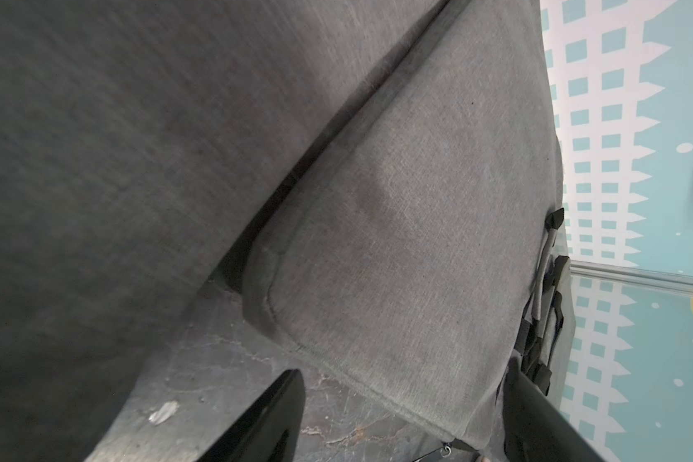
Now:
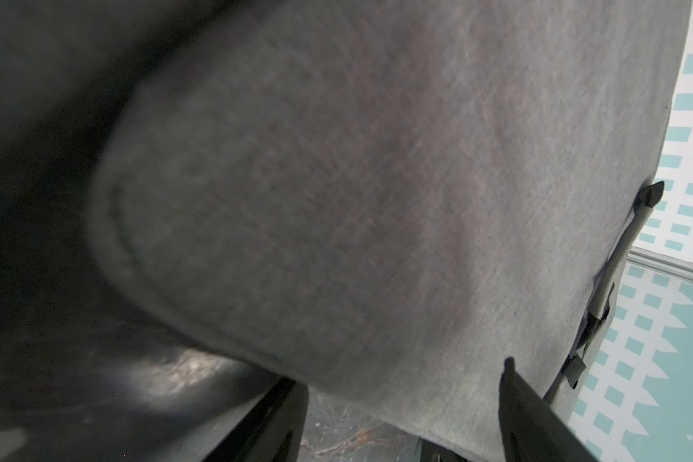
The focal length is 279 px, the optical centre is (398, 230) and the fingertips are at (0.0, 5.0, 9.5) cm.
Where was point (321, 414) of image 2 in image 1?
[328, 409]
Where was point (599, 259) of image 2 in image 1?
[528, 272]
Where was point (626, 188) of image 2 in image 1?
[533, 218]
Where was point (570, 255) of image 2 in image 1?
[498, 274]
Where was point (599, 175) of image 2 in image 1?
[505, 216]
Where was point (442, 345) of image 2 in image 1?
[404, 346]
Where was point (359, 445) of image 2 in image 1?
[358, 440]
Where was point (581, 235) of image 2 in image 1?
[503, 259]
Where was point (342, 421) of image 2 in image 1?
[344, 416]
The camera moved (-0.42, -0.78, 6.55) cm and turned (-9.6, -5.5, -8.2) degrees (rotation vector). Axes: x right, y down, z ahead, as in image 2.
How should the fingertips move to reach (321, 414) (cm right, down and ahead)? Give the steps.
Match in image 1: (328, 409)
Lens distortion: small
With the camera's turn undone = (328, 409) rotated by (9.6, 5.5, 8.2) degrees = (341, 338)
Disparity in y = 338 − 414 = -76 px
Pixels from centre = 338 − 230 = 108 px
Depth = (focal length × move down − pixels from centre × move ahead) / disparity = (279 × (-0.78) − 108 × 6.55) / (-76) = (-217.62 − 707.4) / (-76) = -925.02 / (-76) = 12.2 cm
Right of the camera ≈ -3.4 cm
Down from the camera ≈ 7.6 cm
Offset = (right, down, depth) − fingertips = (-3.4, 7.6, 12.2) − (0.0, 5.0, 9.5) = (-3.4, 2.6, 2.7) cm
Between the fingers? no
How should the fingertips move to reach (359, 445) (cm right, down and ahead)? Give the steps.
Match in image 1: (358, 440)
Lens distortion: small
With the camera's turn undone = (358, 440) rotated by (9.6, 5.5, 8.2) degrees = (364, 368)
Disparity in y = 368 − 445 = -77 px
Pixels from centre = 368 − 230 = 138 px
Depth = (focal length × move down − pixels from centre × move ahead) / disparity = (279 × (-0.78) − 138 × 6.55) / (-77) = (-217.62 − 903.9) / (-77) = -1121.52 / (-77) = 14.6 cm
Right of the camera ≈ -2.1 cm
Down from the camera ≈ 10.6 cm
Offset = (right, down, depth) − fingertips = (-2.1, 10.6, 14.6) − (0.0, 5.0, 9.5) = (-2.1, 5.6, 5.1) cm
Between the fingers? no
